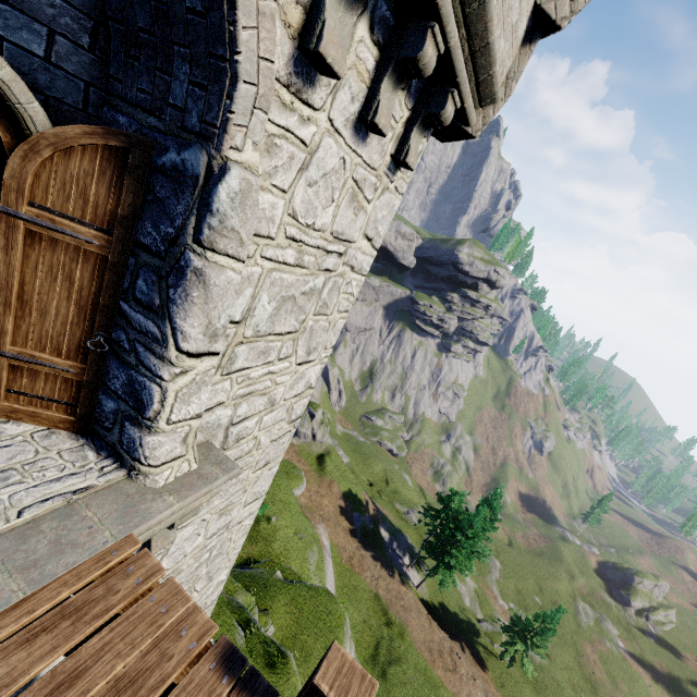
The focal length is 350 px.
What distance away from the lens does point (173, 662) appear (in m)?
2.13

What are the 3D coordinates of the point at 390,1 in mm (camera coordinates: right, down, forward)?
(339, -2805, 2818)

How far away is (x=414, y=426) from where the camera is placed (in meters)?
78.5

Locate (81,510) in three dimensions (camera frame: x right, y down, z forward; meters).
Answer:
(-2.05, 1.24, 2.67)

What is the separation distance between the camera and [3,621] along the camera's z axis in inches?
78.0

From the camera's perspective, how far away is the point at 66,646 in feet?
6.56

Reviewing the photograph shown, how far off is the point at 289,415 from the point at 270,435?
0.42m

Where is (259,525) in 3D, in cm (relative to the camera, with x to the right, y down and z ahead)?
(-615, 1227, 2416)

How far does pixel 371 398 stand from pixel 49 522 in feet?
247

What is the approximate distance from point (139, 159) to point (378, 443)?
70719mm

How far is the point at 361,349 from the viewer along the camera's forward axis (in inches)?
3110

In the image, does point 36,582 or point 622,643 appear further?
point 622,643

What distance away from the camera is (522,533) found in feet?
231

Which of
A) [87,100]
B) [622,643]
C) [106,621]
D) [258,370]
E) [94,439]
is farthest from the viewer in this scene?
[622,643]

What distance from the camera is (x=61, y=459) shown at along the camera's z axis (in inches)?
116

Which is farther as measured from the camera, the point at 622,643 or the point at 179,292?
the point at 622,643

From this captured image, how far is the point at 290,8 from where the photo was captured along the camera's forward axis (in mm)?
2152

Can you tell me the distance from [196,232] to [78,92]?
1.36 metres

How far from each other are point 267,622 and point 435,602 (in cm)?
3263

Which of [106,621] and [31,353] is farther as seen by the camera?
[31,353]

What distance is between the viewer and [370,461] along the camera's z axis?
203 ft

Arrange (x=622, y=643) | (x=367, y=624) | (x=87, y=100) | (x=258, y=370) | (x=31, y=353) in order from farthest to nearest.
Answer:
(x=622, y=643)
(x=367, y=624)
(x=258, y=370)
(x=31, y=353)
(x=87, y=100)

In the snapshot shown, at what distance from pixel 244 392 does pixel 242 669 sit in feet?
8.08
